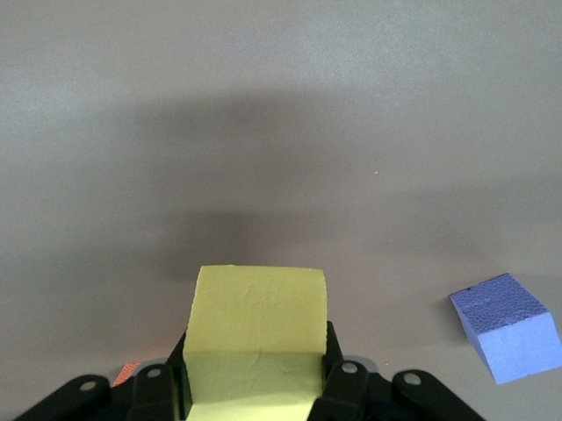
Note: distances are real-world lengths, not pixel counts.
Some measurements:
distance between the point at (x=241, y=210) and the point at (x=70, y=114): 17.0 cm.
deeper of the point at (x=225, y=21) and the point at (x=126, y=191): The point at (x=126, y=191).
viewer distance to the point at (x=70, y=114): 29.4 cm.
the point at (x=241, y=210) camera depth: 31.5 cm.
which farther the point at (x=280, y=40) vs the point at (x=280, y=400): The point at (x=280, y=40).
the point at (x=413, y=54) depth value: 26.1 cm.
the point at (x=225, y=21) → the point at (x=413, y=54) length: 14.7 cm.
